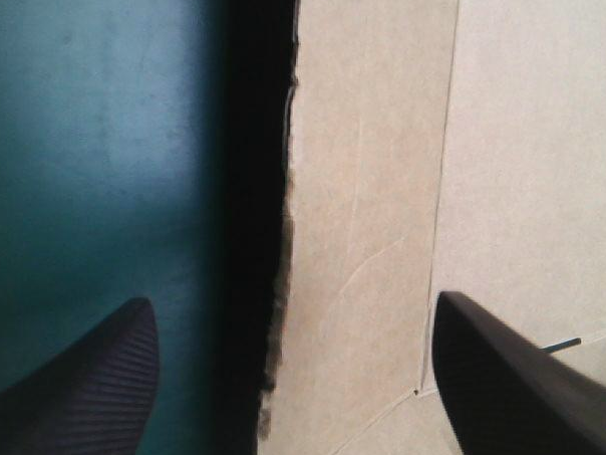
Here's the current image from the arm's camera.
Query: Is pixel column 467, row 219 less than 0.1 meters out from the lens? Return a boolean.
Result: false
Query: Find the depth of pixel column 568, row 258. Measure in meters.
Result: That's 0.262 meters.
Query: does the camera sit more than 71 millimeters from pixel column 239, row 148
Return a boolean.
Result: true
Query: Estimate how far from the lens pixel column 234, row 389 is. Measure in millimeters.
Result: Close to 172 millimeters.
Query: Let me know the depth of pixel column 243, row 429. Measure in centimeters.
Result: I'd say 17.7 centimeters.
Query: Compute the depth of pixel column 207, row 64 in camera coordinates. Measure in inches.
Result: 5.9 inches from the camera.
